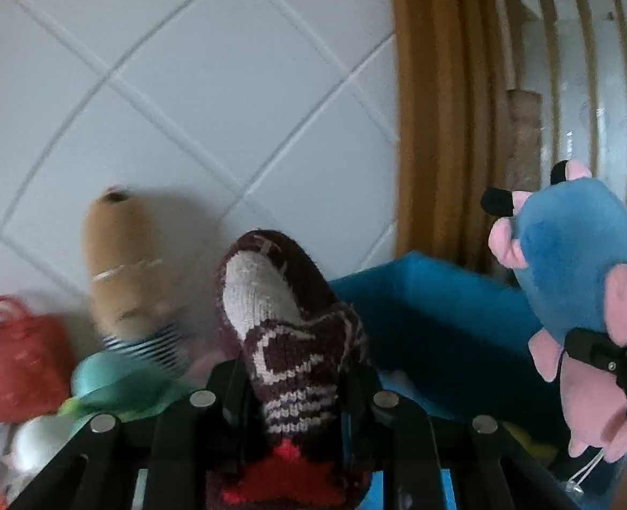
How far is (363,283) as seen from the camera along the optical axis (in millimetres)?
679

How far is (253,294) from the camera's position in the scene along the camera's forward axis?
103mm

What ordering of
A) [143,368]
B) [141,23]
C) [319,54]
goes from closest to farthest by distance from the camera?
1. [143,368]
2. [141,23]
3. [319,54]

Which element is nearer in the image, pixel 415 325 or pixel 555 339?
pixel 555 339

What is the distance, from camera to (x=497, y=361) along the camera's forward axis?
58.1 cm

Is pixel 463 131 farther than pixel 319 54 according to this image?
Yes

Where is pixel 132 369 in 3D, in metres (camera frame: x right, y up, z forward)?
(-0.280, -0.181, 0.437)

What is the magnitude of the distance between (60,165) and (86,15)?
35.0 centimetres

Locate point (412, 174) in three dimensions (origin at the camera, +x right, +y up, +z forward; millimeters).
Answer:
(275, 220, 858)

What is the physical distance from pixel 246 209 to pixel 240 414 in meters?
0.73

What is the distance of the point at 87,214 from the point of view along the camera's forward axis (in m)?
0.59

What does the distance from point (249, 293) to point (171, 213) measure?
662mm

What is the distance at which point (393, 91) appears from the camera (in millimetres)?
887

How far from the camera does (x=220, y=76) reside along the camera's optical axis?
648 millimetres

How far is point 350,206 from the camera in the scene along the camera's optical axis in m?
0.92

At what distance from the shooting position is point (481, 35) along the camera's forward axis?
802 millimetres

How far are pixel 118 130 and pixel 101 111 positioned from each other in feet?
0.20

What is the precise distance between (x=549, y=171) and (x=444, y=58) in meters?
0.84

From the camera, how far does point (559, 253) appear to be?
153 mm

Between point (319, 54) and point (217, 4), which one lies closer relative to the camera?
point (217, 4)

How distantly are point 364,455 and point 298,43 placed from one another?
2.839ft

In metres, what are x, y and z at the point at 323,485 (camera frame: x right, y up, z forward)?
(0.004, -0.061, 0.072)

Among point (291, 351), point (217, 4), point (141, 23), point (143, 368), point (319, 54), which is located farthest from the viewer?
point (319, 54)
